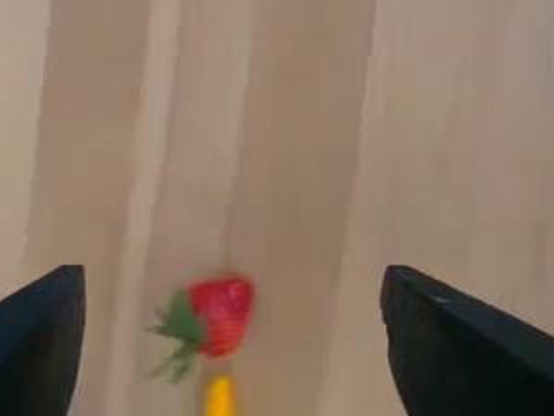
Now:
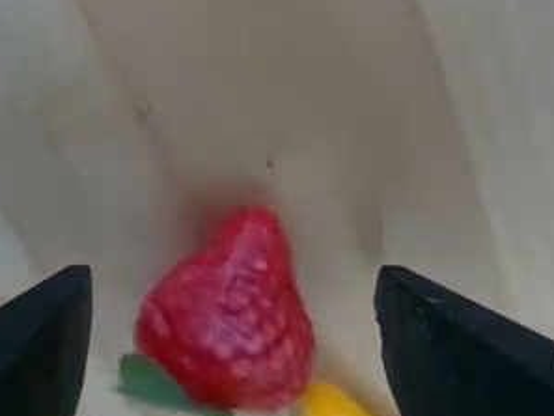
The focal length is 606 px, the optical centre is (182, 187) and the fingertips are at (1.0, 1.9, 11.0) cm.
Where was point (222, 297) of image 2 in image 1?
[225, 302]
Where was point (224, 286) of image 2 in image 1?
[228, 297]
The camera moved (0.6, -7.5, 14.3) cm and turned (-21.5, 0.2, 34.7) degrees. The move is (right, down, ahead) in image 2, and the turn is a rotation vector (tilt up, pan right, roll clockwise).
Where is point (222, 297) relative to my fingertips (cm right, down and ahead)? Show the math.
Same point in image 1: (225, 302)
Lens distortion: small
With the camera's turn undone = (225, 302) rotated by (21.5, -0.2, -34.7) degrees = (214, 41)
Shift in y = 41 - 297 = -256 px
Pixels from centre = 41 - 187 = -146 px
Depth = (focal length * move down - pixels from centre * move ahead) / shift = (606 * (-7.5) - (-146) * 14.3) / (-256) = (-4545 - (-2087.8)) / (-256) = -2457.2 / (-256) = 9.6 cm
Right of the camera = (x - centre x) * depth / focal length = (222 - 182) * 9.6 / 606 = 0.6 cm
Down from the camera = (y - centre y) * depth / focal length = (297 - 187) * 9.6 / 606 = 1.7 cm
From the fingertips = (right, down, depth) - fingertips = (0.6, 1.7, 9.6) - (1.0, 1.9, 11.0) = (-0.4, -0.2, -1.4) cm
Between the fingers? yes
